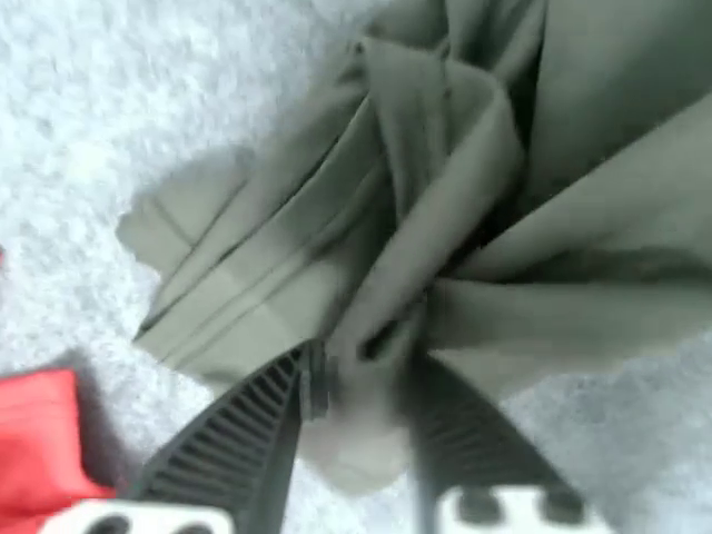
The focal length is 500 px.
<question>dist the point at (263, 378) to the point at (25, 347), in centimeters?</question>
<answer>About 14.4 centimeters</answer>
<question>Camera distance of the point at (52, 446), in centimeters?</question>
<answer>About 20.0 centimeters</answer>
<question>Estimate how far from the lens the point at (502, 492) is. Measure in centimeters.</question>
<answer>About 7.7 centimeters</answer>
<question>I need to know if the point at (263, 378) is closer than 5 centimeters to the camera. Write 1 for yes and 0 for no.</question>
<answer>0</answer>
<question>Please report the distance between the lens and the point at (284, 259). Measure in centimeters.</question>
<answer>About 16.8 centimeters</answer>
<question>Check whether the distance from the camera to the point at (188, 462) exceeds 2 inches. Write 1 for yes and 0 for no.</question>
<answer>1</answer>
